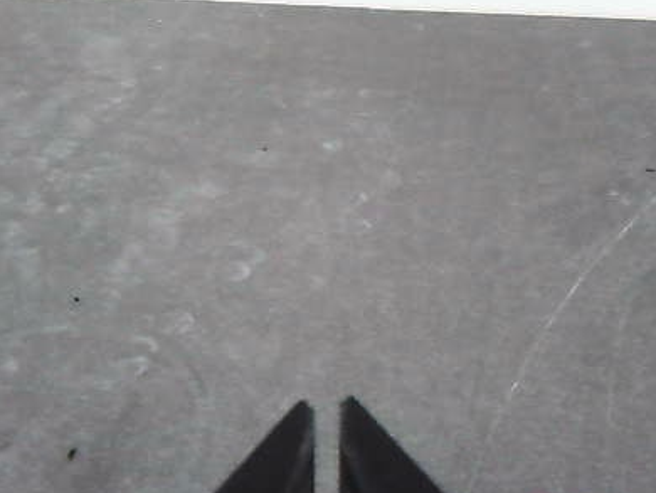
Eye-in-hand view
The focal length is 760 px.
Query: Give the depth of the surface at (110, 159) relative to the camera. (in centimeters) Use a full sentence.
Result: The range from the camera to the surface at (110, 159) is 43.8 centimeters.
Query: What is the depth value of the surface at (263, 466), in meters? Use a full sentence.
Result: The range from the camera to the surface at (263, 466) is 0.097 meters.
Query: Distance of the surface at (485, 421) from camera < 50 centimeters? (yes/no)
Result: Yes
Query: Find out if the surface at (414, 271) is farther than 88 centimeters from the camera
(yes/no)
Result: No
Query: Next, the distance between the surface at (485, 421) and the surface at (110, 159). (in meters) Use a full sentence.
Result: As the crow flies, the surface at (485, 421) to the surface at (110, 159) is 0.268 meters.
